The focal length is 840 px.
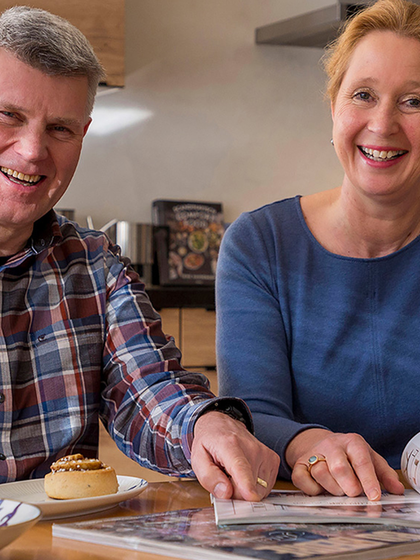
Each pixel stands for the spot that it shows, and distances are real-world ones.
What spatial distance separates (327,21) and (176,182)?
3.32 feet

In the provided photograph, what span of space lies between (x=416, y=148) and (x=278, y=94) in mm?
2809

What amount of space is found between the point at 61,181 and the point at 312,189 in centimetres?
311

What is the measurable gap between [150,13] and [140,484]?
326cm

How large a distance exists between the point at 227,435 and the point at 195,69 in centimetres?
323

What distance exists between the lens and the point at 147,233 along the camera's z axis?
3701 mm

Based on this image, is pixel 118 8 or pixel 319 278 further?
pixel 118 8

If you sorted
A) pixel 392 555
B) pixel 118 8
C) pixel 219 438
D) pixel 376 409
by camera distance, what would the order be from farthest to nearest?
pixel 118 8 → pixel 376 409 → pixel 219 438 → pixel 392 555

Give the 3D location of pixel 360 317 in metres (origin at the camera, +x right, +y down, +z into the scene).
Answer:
(0.27, 0.07, 1.50)

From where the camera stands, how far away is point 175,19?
156 inches

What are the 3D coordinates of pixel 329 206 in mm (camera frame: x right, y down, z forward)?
(230, -141, 1607)

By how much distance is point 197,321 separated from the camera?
341 cm

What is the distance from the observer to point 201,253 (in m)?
3.88

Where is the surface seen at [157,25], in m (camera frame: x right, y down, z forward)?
(-0.25, -1.20, 3.92)

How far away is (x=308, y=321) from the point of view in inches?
58.8

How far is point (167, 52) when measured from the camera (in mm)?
3943

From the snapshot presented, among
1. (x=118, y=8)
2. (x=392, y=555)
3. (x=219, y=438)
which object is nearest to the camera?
(x=392, y=555)

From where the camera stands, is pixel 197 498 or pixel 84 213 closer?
pixel 197 498

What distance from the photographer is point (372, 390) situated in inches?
56.9

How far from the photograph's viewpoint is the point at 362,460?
1.01 meters

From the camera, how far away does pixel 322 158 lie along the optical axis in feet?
14.2

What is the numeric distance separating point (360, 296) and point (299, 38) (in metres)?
2.63
